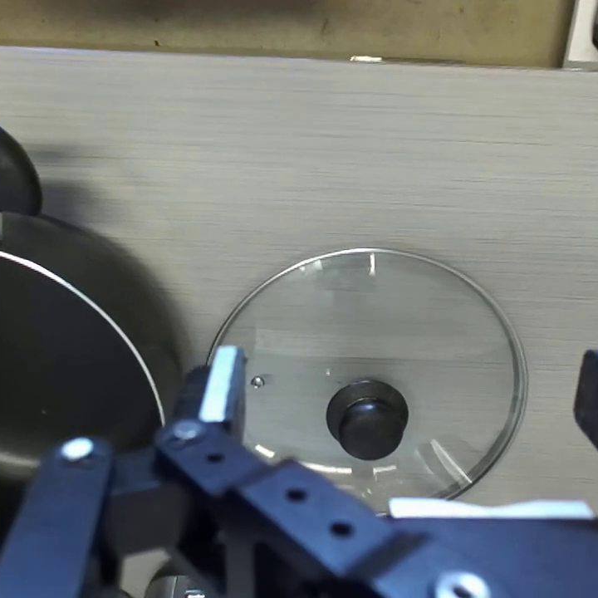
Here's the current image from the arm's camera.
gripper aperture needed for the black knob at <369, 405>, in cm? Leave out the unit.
5.5
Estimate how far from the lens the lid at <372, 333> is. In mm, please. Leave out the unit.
459
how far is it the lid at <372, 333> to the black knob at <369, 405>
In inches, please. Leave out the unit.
2.4
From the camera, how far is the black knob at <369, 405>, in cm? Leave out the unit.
42.2
